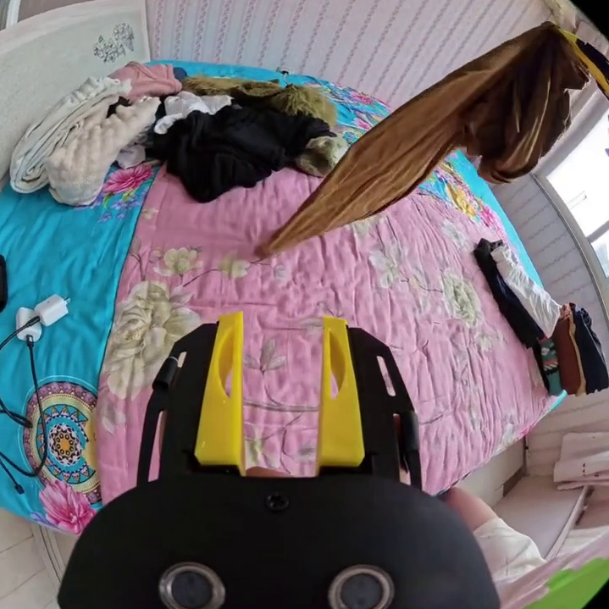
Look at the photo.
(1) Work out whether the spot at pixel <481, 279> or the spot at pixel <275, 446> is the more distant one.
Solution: The spot at pixel <481, 279>
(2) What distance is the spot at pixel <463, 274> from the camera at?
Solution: Roughly 618 mm
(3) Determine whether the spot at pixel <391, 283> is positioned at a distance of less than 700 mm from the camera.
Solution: Yep
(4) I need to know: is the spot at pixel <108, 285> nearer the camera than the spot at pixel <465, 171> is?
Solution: Yep
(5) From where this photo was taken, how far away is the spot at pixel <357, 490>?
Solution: Roughly 47 mm
